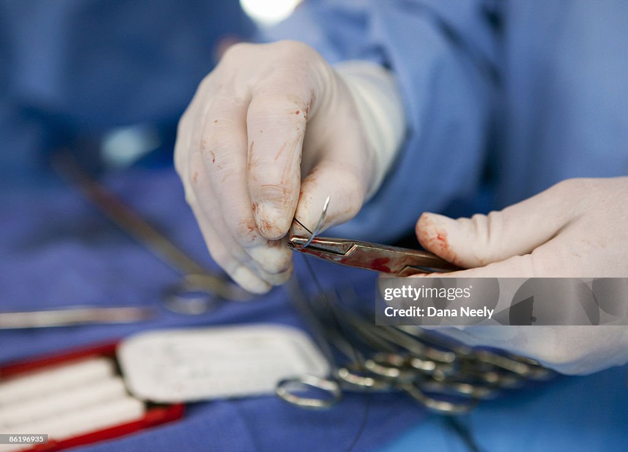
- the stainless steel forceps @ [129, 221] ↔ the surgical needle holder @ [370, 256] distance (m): 0.347
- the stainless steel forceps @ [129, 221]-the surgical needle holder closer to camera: surgical needle holder
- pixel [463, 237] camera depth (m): 0.475
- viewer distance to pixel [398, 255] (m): 0.458
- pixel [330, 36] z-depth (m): 0.718
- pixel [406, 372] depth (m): 0.529
